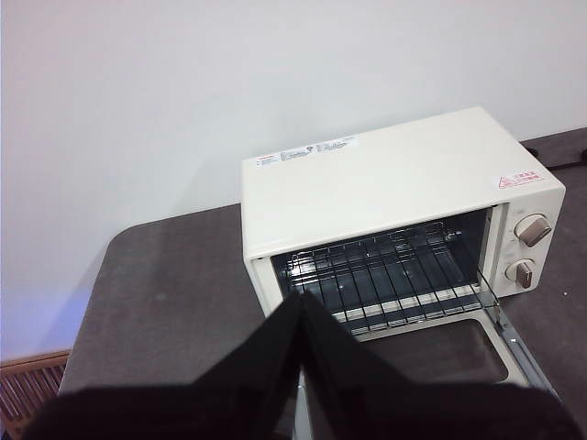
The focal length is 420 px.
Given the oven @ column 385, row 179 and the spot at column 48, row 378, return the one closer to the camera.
Looks like the oven @ column 385, row 179.
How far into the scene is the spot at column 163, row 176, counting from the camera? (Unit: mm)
The spot at column 163, row 176 sits about 839 mm away.
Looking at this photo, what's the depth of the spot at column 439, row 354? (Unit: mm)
About 554 mm.
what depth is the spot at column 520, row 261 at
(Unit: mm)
521 mm, roughly.
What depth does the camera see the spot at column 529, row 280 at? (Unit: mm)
Roughly 525 mm.
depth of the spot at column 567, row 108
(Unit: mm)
The spot at column 567, row 108 sits about 847 mm away.
